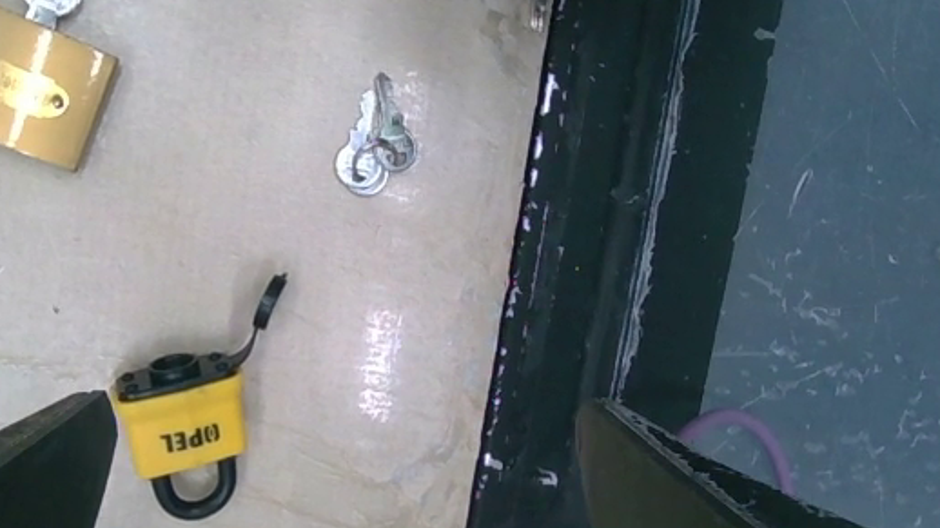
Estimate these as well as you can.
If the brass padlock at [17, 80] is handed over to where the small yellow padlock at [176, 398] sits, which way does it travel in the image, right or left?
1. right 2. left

1

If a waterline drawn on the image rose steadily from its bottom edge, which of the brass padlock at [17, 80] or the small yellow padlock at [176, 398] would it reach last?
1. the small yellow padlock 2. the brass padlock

2

